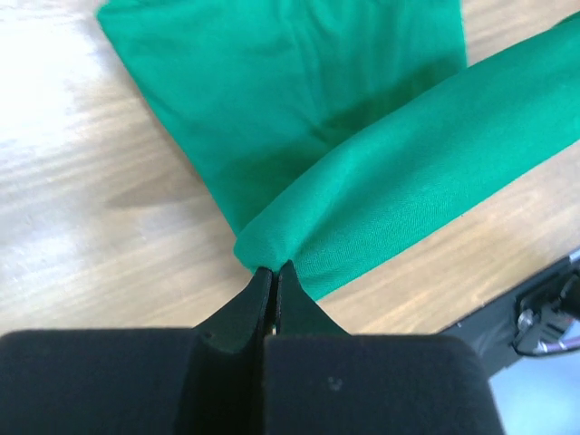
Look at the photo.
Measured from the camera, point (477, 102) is 16.1 cm away.
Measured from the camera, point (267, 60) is 22.2 cm away.
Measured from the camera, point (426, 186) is 15.9 cm away.
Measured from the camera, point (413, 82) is 26.9 cm away.
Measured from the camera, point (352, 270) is 16.0 cm away.
